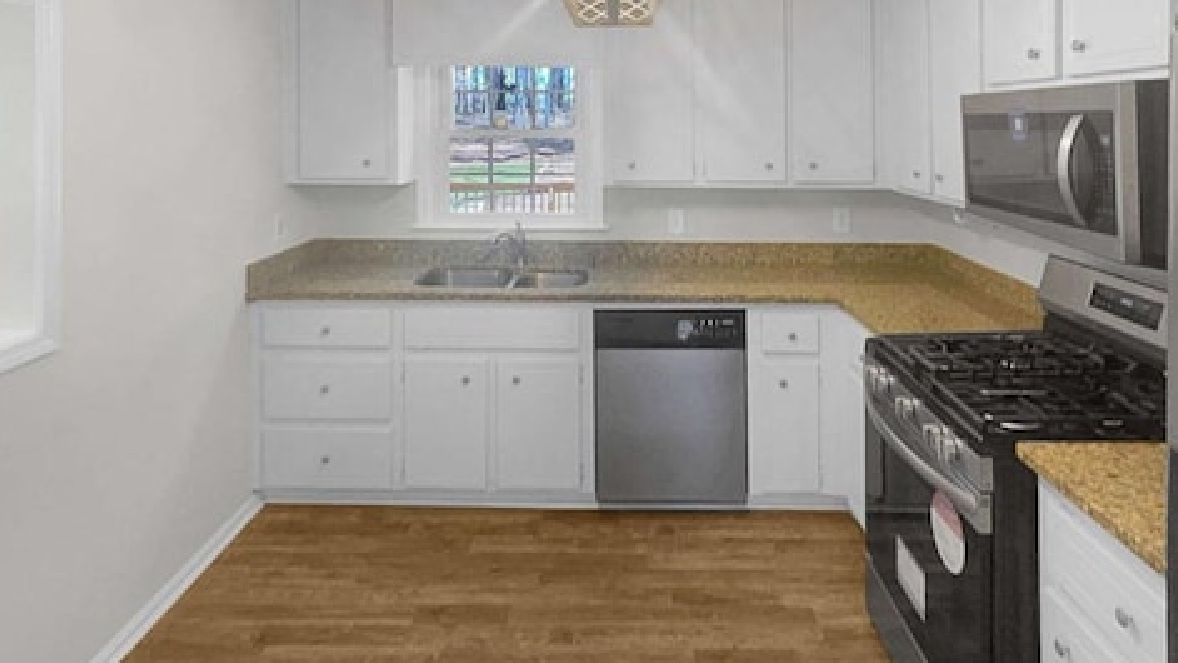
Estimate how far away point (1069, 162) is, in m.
2.60
